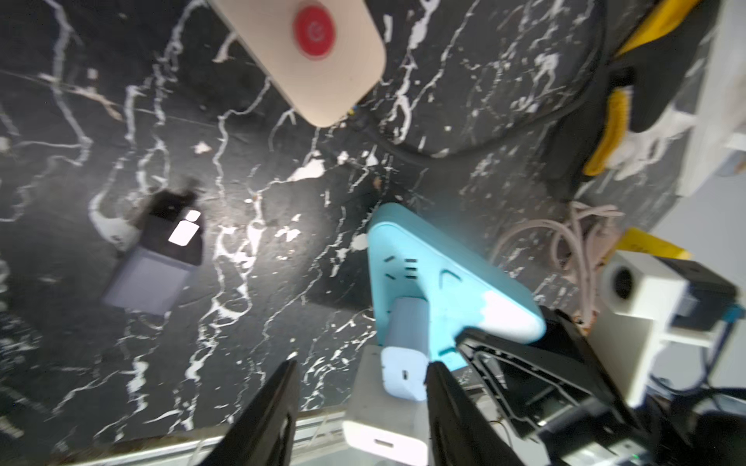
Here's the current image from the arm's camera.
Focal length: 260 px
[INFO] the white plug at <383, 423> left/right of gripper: right
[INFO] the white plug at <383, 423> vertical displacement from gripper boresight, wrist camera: down: 8.0 cm
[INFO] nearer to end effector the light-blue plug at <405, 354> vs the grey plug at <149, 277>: the light-blue plug
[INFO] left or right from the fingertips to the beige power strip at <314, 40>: left
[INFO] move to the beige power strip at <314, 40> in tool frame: left: 1.9 cm; up: 10.3 cm; forward: 5.6 cm
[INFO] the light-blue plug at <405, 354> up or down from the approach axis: down
